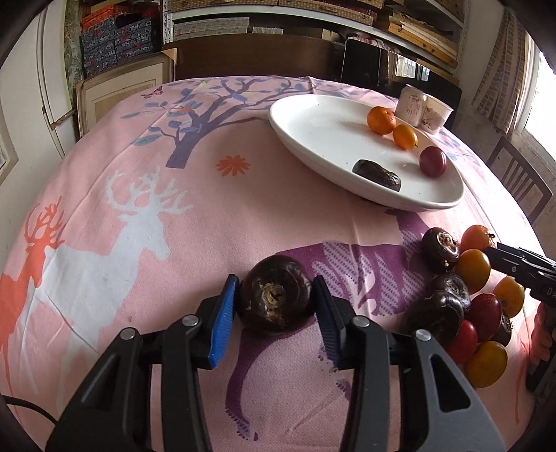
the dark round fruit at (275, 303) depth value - 10.2cm
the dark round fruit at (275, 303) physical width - 3.7cm
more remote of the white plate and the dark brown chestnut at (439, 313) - the white plate
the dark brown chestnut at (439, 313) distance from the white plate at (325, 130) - 24.3cm
